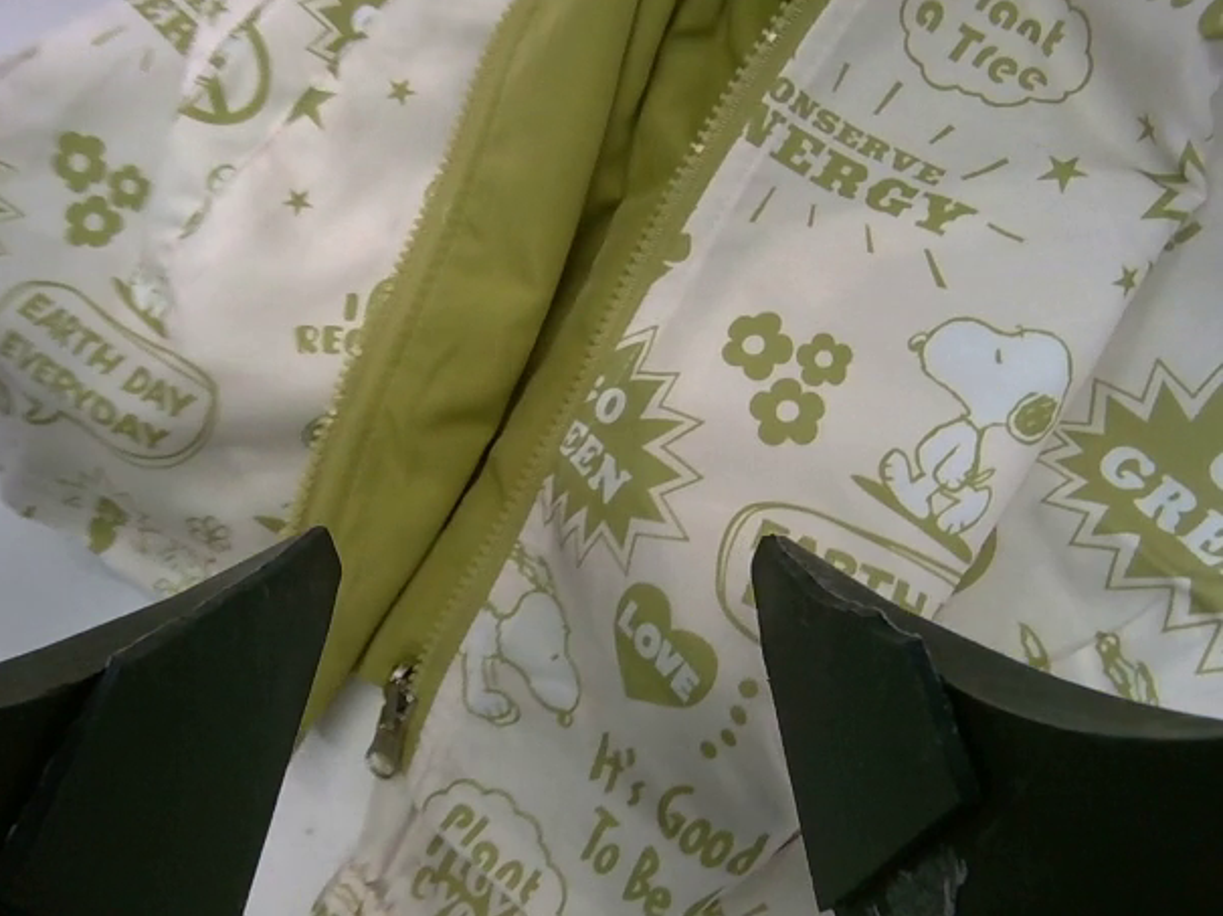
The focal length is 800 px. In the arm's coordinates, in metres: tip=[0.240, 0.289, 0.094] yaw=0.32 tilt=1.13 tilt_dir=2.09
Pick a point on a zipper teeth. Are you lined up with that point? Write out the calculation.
Zipper teeth: at (789, 11)
Where the gripper would land, going straight down: (627, 573)
Error right in the image ≈ 0.045 m
Error up in the image ≈ 0.142 m
Image right, in the arm's axes = (cos(yaw), sin(yaw)) = (cos(0.32), sin(0.32)) = (0.949, 0.315)
Image up, in the arm's axes = (-sin(yaw), cos(yaw)) = (-0.315, 0.949)
Move = error right · image right + error up · image up = 0.045 · (0.949, 0.315) + 0.142 · (-0.315, 0.949) = (-0.002, 0.149) m
Goal = tip + move = (0.240, 0.289) + (-0.002, 0.149) = (0.238, 0.438) m
Distance to move = √((-0.002)² + 0.149²) = 0.149 m
Lined up (within 0.02 m)? 0.149 ≥ 0.02, so no
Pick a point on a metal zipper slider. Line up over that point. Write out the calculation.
Metal zipper slider: at (385, 753)
Where the gripper would land, going straight down: (627, 573)
Error right in the image ≈ -0.083 m
Error up in the image ≈ -0.049 m
Image right, in the arm's axes = (cos(yaw), sin(yaw)) = (cos(0.32), sin(0.32)) = (0.949, 0.315)
Image up, in the arm's axes = (-sin(yaw), cos(yaw)) = (-0.315, 0.949)
Move = error right · image right + error up · image up = -0.083 · (0.949, 0.315) + (-0.049) · (-0.315, 0.949) = (-0.063, -0.073) m
Goal = tip + move = (0.240, 0.289) + (-0.063, -0.073) = (0.177, 0.216) m
Distance to move = √((-0.063)² + (-0.073)²) = 0.096 m
Lined up before the move (within 0.02 m)? 0.096 ≥ 0.02, so no
